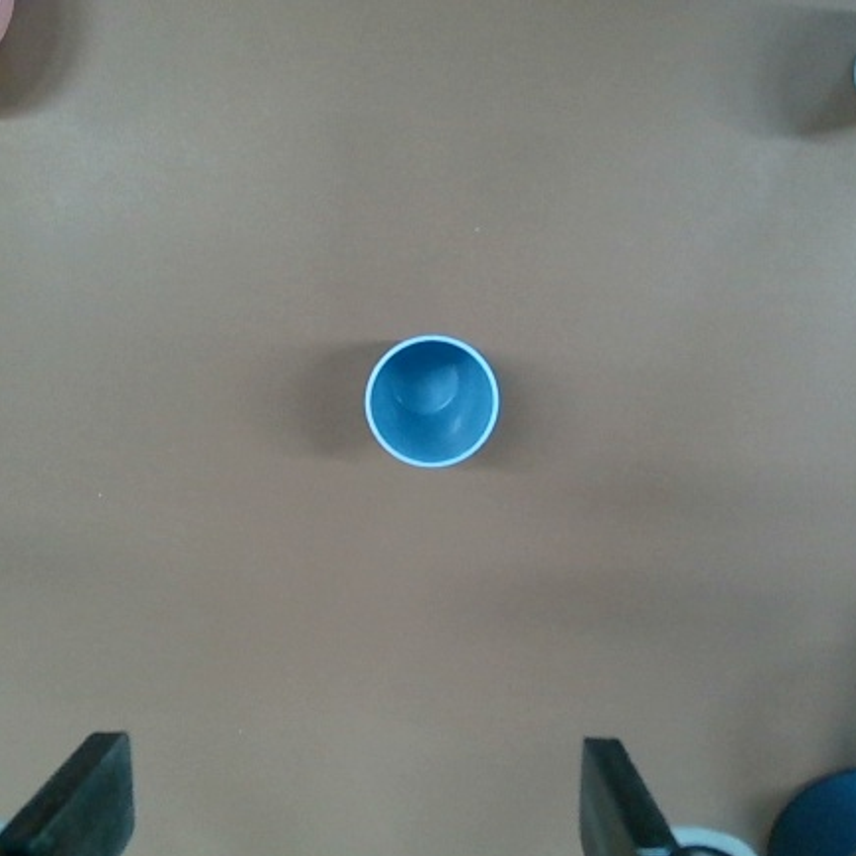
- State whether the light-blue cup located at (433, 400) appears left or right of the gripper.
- Right.
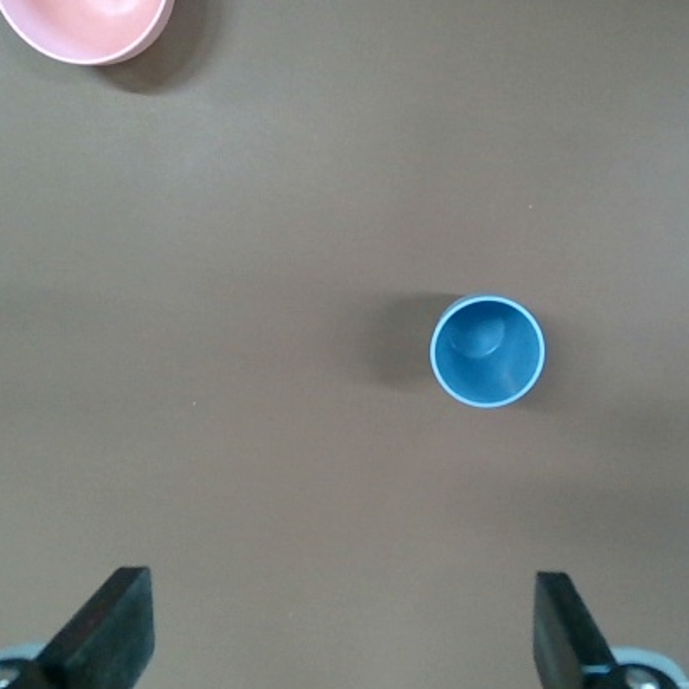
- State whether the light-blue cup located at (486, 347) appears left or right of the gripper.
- Right.
